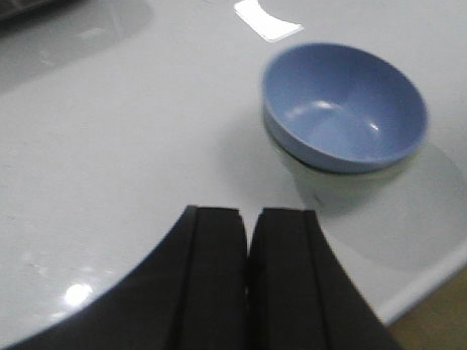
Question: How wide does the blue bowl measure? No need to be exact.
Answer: The physical width of the blue bowl comes out to 13 centimeters.

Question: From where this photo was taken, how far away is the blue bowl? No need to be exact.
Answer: In this image, the depth of the blue bowl is roughly 45 centimeters.

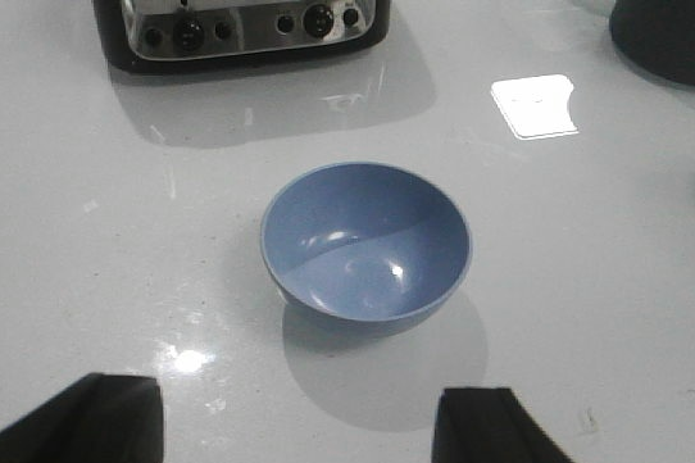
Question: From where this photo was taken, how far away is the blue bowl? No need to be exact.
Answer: In this image, the depth of the blue bowl is roughly 46 centimeters.

